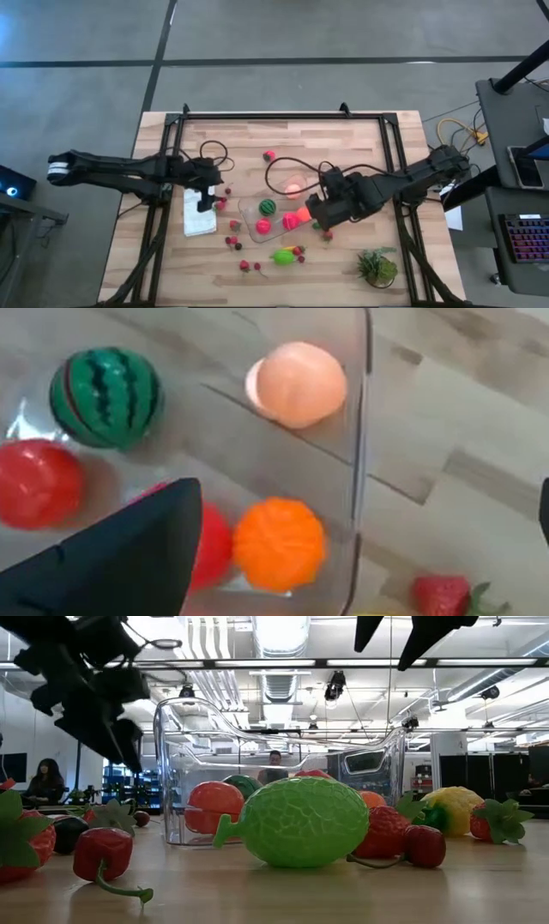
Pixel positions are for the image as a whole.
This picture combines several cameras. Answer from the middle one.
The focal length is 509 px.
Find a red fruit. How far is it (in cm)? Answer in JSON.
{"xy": [30, 486], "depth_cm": 28.4}
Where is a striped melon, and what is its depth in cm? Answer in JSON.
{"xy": [105, 397], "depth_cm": 28.0}
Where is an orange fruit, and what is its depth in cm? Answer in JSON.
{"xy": [278, 543], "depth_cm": 27.3}
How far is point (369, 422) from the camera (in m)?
0.328
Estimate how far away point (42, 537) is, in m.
0.320
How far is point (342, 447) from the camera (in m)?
0.324
